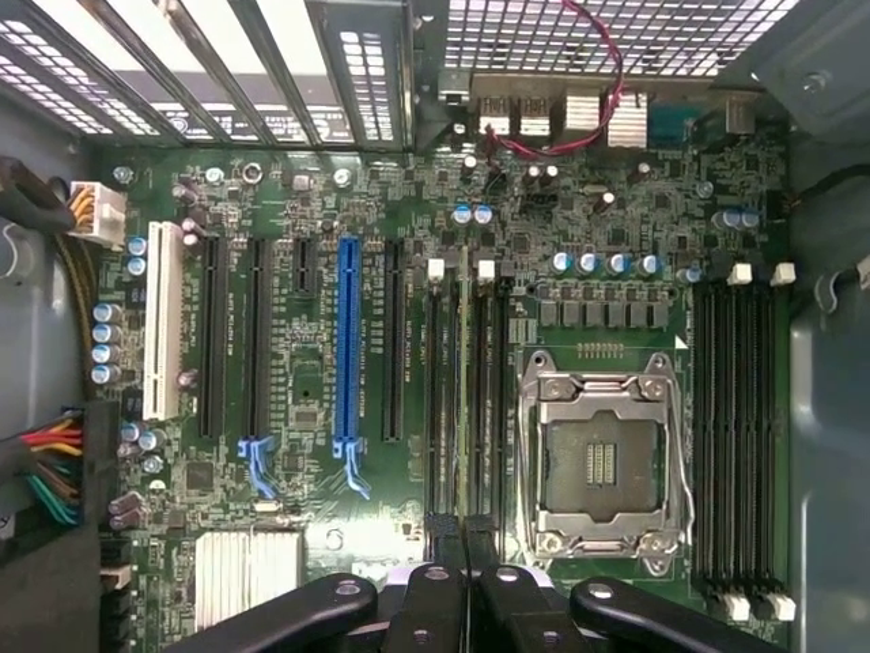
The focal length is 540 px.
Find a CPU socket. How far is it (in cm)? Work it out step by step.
Position in the image: (602, 482)
Edges: (603, 557), (607, 373)
Size in pixels = √((607 − 603)² + (557 − 373)²) = 184 px
Physical size ≈ 8.3 cm
Distance = focal length × physical size / size in pixels = 540 × 8.3 / 184 = 24.4 cm
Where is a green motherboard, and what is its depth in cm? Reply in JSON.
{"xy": [469, 289], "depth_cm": 24.4}
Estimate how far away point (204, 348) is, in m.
0.235
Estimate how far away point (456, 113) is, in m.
0.240
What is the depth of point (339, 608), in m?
0.085
